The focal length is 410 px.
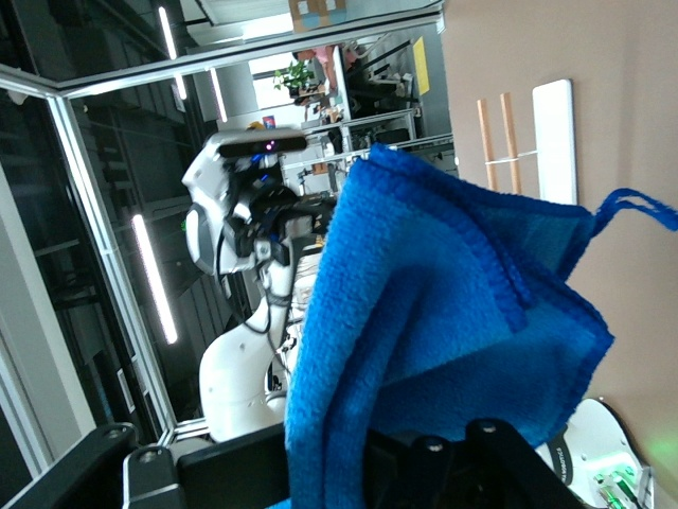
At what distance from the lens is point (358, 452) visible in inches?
4.12

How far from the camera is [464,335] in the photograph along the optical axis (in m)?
0.108

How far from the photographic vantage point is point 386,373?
0.376ft

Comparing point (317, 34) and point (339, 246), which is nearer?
point (339, 246)

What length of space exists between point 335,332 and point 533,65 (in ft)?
2.902

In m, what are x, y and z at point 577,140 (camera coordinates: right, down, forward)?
(0.411, -0.201, 0.708)

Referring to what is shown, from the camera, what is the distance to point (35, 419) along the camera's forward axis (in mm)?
862

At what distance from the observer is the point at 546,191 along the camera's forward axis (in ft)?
2.678

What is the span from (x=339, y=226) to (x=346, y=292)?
15mm

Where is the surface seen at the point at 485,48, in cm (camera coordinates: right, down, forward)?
(34.7, -50.0, 97.9)

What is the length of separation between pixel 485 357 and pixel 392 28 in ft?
4.191

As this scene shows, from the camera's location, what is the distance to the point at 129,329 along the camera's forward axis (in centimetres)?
140.6

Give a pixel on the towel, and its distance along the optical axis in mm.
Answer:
[446, 349], 110 mm

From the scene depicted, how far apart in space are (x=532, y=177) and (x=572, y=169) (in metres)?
0.148

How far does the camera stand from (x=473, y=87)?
3.576 ft

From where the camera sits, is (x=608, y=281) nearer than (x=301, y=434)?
No

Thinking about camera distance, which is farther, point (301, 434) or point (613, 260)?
point (613, 260)

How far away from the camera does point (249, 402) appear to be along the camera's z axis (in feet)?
1.903
